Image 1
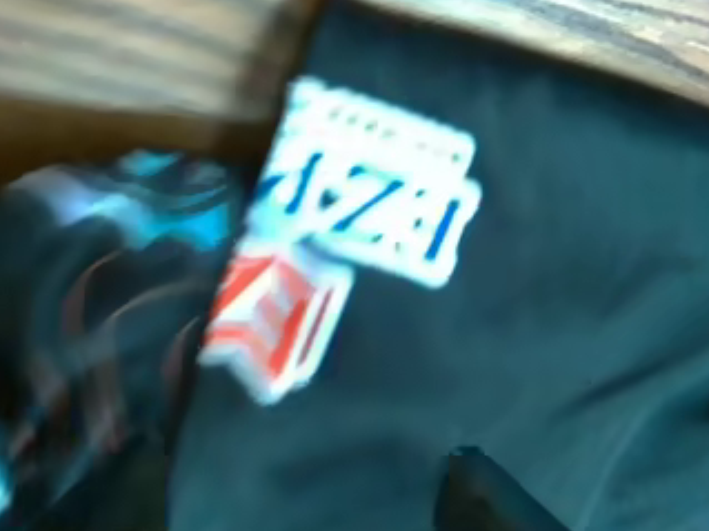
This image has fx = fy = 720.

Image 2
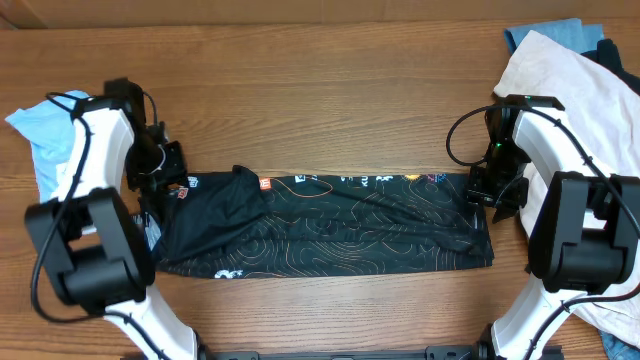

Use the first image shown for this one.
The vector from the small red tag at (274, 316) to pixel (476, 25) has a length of 2.5 in.
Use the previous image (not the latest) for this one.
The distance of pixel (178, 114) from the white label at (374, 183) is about 1.4 in.
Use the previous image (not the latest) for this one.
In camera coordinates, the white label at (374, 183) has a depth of 4.9 in.
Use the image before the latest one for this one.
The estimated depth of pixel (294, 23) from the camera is 4.6 in.
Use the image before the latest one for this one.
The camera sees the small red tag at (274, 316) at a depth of 5.3 in.
